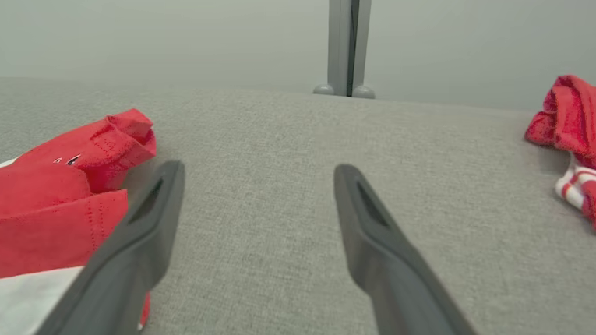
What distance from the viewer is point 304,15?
0.633m

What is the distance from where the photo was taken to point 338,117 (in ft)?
1.187

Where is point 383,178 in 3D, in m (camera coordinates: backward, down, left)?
(-0.276, 0.007, -0.060)

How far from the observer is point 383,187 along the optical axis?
267 mm

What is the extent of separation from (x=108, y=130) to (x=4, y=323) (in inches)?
4.56

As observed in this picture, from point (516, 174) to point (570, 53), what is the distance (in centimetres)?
42.0

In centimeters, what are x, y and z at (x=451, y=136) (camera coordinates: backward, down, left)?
(-33.0, -2.6, -12.7)

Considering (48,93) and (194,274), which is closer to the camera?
(194,274)

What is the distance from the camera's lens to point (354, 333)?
0.601 ft

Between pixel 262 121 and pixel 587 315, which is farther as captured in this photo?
pixel 262 121

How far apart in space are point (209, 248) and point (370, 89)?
0.535 m

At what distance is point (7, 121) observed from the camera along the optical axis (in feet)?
1.191

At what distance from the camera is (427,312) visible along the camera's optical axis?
0.224 ft

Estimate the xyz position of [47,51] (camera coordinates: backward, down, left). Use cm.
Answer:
(-81.6, -26.6, 57.5)

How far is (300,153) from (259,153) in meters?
0.032

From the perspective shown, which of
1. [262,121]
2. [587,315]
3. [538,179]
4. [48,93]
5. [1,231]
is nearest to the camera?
[1,231]

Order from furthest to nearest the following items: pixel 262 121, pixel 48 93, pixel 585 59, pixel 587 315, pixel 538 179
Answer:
pixel 585 59, pixel 48 93, pixel 262 121, pixel 538 179, pixel 587 315

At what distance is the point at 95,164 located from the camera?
0.214 metres

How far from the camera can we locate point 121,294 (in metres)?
0.068

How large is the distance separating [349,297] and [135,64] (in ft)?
2.434

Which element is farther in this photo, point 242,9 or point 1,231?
point 242,9

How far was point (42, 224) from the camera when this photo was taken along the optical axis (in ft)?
0.560

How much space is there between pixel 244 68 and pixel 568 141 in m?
0.556
